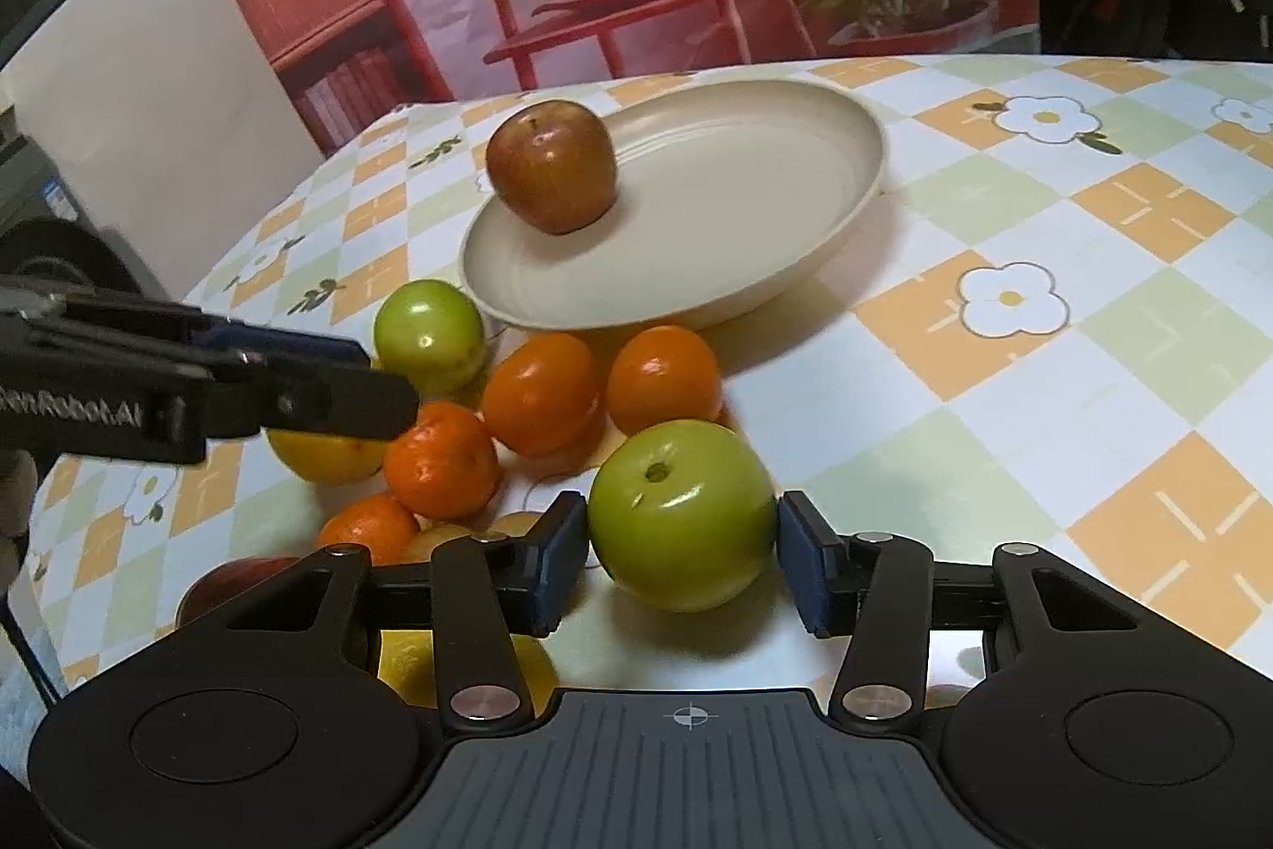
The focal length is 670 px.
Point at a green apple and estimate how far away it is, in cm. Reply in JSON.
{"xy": [680, 502], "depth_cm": 13.1}
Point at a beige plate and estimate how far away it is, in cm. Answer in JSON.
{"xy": [745, 185], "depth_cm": 30.4}
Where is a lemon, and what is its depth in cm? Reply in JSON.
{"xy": [319, 458], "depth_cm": 22.0}
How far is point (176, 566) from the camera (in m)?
0.241
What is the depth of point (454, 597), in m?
0.079
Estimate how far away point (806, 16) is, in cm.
93.1
